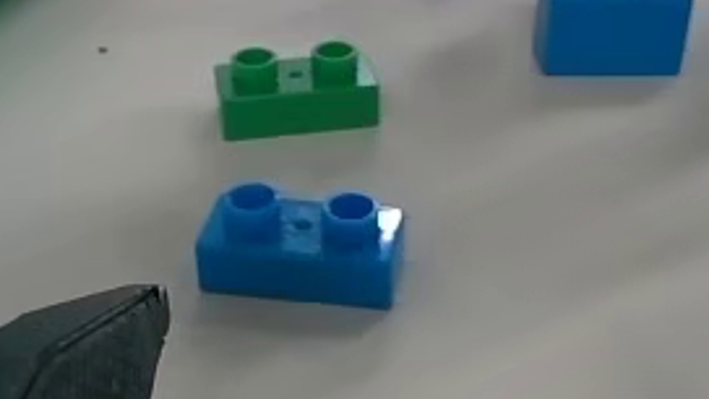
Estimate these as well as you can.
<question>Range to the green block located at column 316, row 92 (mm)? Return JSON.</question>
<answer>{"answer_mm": 211}</answer>
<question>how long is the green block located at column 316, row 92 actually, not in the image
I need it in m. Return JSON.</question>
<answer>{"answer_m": 0.032}</answer>
